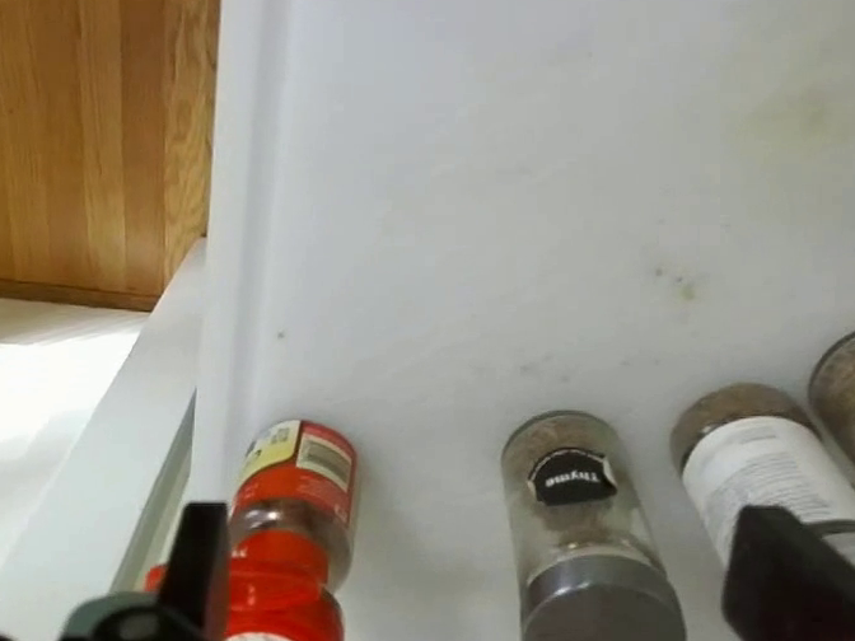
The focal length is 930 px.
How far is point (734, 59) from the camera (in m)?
0.266
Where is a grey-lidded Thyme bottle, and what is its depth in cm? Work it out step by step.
Location: (601, 614)
Edge pixels: (516, 561), (651, 545)
Size in pixels = √((651 - 516)² + (561 - 545)²) = 136 px
Physical size ≈ 3.8 cm
Depth = focal length × physical size / size in pixels = 930 × 3.8 / 136 = 26.0 cm
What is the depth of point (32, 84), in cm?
124.5
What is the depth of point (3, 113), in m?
1.271
